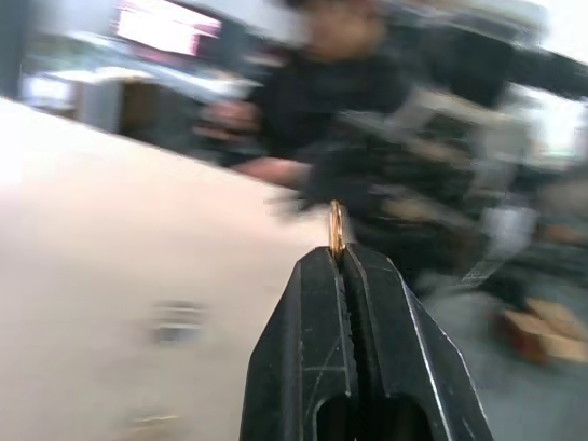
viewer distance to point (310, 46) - 955 millimeters.
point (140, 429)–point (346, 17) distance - 870 millimeters.
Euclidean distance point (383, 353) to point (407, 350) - 4 millimeters.
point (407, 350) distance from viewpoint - 60 millimeters.
